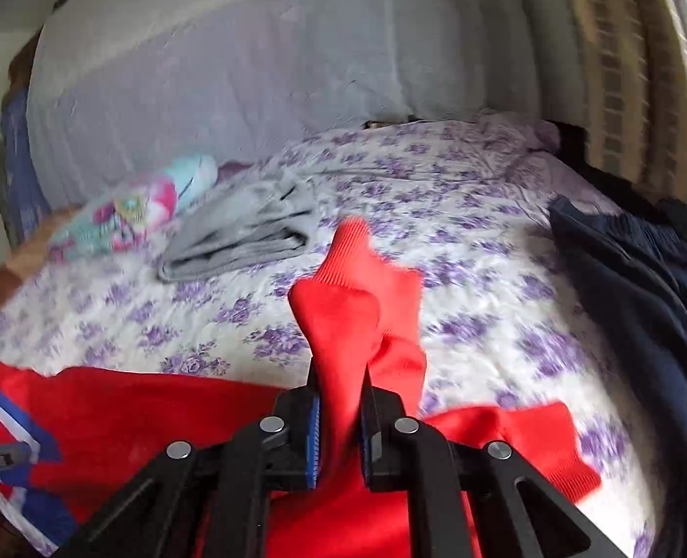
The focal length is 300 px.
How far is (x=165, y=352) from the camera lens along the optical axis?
26.2cm

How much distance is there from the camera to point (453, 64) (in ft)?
2.077

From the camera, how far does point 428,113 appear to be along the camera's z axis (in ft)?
2.341

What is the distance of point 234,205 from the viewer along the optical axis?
0.399 m

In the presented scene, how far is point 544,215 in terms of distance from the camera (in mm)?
428

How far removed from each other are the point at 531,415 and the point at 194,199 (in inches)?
33.52

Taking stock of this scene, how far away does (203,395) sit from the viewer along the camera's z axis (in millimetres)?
182

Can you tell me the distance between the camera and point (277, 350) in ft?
0.813

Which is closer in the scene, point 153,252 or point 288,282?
point 288,282

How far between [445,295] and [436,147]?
54.3 centimetres

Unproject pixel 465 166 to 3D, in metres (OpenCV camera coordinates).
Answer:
(0.282, -0.262, 0.631)

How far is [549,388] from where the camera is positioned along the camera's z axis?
0.170 m

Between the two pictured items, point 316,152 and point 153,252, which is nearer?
point 153,252

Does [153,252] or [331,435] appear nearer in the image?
[331,435]

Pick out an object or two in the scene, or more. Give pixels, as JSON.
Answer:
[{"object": "dark blue garment", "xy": [647, 269]}, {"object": "pants", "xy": [351, 290]}]

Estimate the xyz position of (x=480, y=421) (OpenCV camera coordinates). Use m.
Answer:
(0.076, 0.078, 0.142)

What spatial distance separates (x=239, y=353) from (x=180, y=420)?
91mm

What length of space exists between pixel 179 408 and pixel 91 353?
8.76 inches
